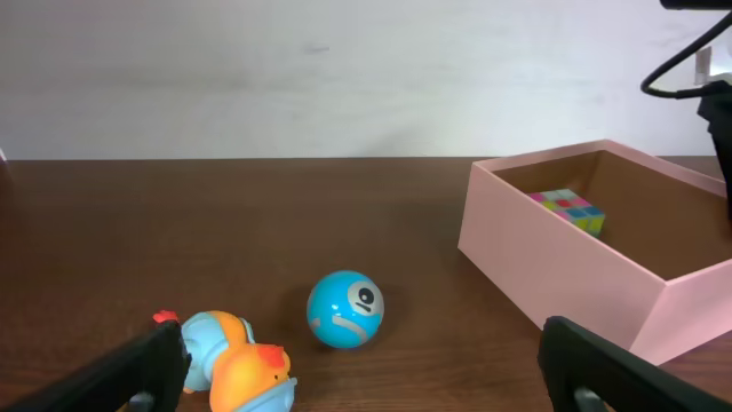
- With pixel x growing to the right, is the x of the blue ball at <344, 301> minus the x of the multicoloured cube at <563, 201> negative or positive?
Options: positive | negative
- negative
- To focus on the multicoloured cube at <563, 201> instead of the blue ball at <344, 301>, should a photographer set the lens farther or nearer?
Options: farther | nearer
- farther
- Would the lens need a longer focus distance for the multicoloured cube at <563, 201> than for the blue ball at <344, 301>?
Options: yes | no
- yes
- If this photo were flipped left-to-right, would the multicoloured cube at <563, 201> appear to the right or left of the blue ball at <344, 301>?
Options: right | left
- left
